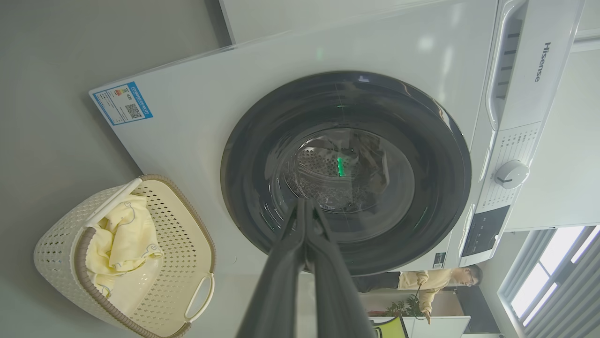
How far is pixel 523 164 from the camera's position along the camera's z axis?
1.325 feet

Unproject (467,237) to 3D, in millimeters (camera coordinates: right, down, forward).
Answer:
(394, 129, 523)

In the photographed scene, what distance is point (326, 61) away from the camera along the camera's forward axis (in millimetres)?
349

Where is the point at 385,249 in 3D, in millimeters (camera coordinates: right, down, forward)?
(196, 154, 519)

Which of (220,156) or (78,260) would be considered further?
(220,156)

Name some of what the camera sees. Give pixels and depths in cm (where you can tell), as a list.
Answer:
- door (346,173): 51.2 cm
- person (440,282)

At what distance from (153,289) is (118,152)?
320 millimetres

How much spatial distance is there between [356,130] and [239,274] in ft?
1.637

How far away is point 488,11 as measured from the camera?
291 mm

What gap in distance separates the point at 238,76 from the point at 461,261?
667 mm

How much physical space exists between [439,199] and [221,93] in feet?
1.442

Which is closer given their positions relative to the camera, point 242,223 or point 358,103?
point 358,103

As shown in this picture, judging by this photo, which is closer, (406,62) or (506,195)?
(406,62)

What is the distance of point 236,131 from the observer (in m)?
0.395

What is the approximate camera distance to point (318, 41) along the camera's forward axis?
336 millimetres

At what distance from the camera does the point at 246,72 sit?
36.7 centimetres

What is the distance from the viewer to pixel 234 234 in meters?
0.554

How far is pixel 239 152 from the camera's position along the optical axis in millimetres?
416
